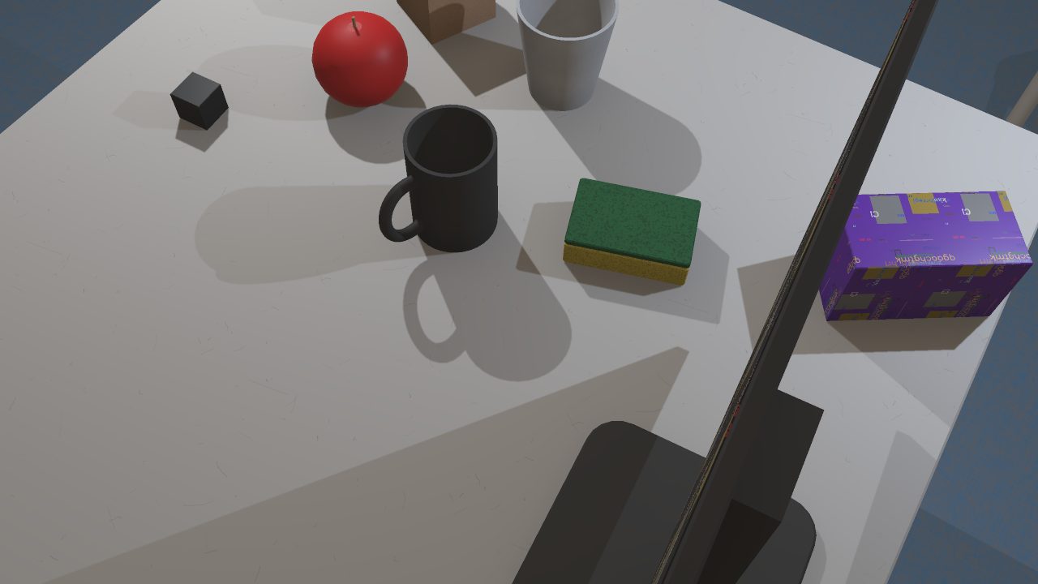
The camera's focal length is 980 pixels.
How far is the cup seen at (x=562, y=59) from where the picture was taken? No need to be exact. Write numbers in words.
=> Eighty-one centimetres.
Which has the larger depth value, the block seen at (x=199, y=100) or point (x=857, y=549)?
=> The block seen at (x=199, y=100).
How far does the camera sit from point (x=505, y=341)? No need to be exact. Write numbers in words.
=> Seventy-five centimetres.
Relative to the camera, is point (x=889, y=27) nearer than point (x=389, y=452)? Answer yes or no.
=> No.
